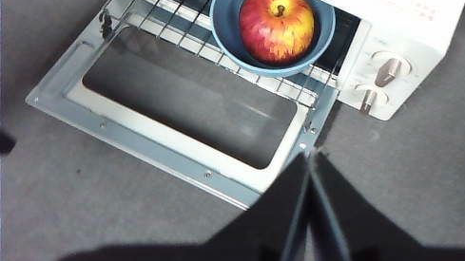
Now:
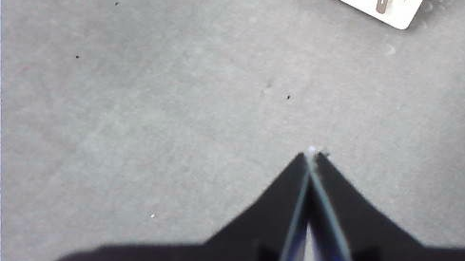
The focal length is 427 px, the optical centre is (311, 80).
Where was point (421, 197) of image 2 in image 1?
out of view
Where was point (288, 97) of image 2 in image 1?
hidden
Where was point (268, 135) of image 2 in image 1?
hidden
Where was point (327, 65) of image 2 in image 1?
hidden
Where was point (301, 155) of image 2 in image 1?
on the gripper
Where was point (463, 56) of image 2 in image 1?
[441, 136]
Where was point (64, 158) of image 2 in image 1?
out of view
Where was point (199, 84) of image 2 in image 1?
[197, 189]
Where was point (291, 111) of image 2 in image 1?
hidden
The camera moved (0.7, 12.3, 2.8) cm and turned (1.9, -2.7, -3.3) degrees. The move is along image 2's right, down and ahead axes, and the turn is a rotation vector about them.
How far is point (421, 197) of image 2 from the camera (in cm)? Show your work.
Same point in image 1: out of view, so can't triangulate
Depth by eye ≈ 41.5 cm
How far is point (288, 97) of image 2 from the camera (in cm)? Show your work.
Same point in image 1: hidden, so can't triangulate
Depth by eye ≈ 44.7 cm
